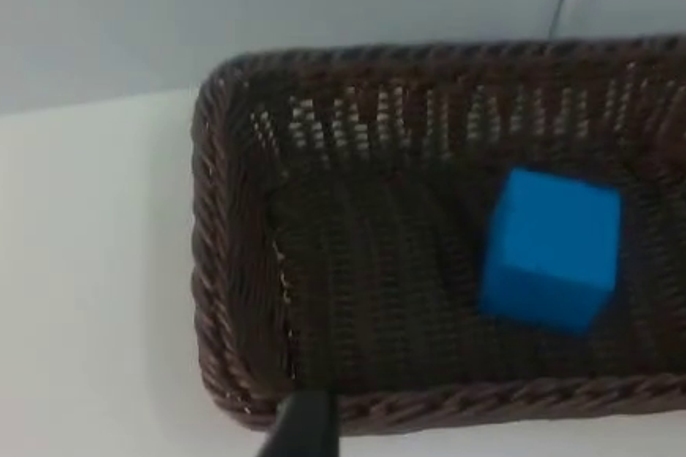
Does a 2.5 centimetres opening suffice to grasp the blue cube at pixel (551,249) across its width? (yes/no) No.
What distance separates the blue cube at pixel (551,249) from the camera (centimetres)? Around 41.1 centimetres.
